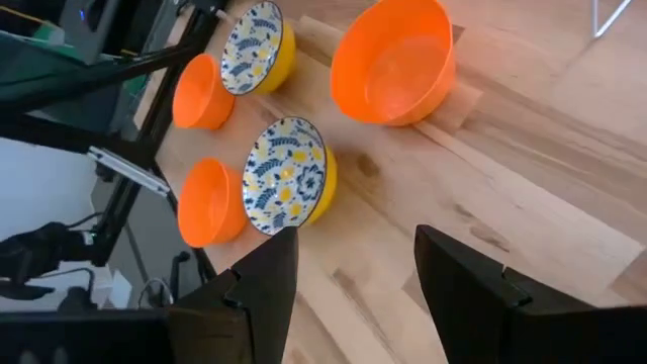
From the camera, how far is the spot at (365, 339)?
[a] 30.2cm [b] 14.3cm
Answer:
[a]
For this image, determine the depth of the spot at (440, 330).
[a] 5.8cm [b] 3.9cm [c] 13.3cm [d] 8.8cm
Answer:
[d]
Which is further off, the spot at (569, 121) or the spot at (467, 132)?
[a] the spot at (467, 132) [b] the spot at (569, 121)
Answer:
[a]
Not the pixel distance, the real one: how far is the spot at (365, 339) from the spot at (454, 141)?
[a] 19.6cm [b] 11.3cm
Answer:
[a]
